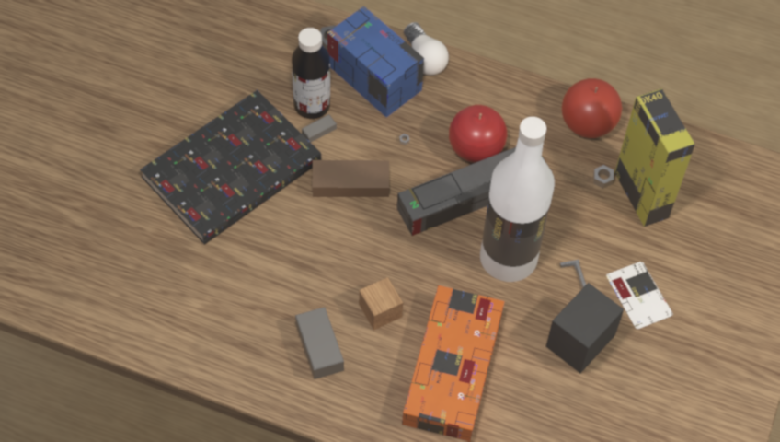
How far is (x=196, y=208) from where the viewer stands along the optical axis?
203.7 cm

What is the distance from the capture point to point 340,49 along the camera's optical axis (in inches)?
83.46

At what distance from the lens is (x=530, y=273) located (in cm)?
201.9

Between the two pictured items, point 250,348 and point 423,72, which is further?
point 423,72

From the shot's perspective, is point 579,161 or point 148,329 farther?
point 579,161

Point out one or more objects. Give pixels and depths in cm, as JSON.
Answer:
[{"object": "card", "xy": [639, 295], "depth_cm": 201.1}, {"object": "block", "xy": [381, 303], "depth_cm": 194.9}]

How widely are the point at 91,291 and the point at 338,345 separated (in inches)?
13.06

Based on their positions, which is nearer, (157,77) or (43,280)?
(43,280)

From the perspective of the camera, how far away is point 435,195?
6.669ft

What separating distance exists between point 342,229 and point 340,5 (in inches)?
53.14

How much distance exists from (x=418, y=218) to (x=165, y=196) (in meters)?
0.337

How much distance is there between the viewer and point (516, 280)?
6.612 ft

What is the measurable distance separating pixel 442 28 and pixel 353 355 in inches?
57.56

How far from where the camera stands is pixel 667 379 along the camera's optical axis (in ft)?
6.402

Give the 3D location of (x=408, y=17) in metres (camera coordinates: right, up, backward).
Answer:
(0.040, 0.434, -3.302)

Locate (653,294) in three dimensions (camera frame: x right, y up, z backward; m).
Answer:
(0.342, -0.095, -2.012)

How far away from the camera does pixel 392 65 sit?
2093 mm

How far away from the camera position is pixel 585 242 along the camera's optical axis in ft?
6.725
